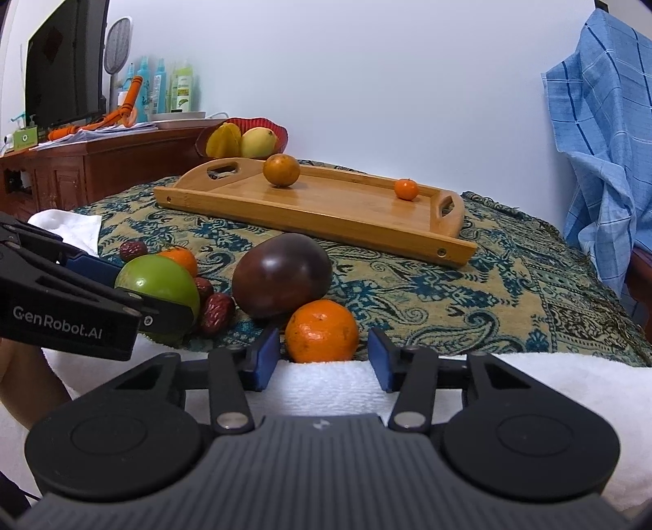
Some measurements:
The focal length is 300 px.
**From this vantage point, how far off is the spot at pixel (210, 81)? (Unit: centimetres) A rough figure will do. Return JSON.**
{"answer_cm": 84}

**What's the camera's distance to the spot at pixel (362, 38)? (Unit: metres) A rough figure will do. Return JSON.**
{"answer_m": 0.65}

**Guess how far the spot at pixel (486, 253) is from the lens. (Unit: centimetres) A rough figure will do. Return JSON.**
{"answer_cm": 30}

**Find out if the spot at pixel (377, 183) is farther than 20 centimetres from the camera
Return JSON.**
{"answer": true}

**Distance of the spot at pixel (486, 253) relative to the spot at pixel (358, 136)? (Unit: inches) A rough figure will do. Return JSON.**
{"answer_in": 23}

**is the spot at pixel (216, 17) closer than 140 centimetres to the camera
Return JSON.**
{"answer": true}

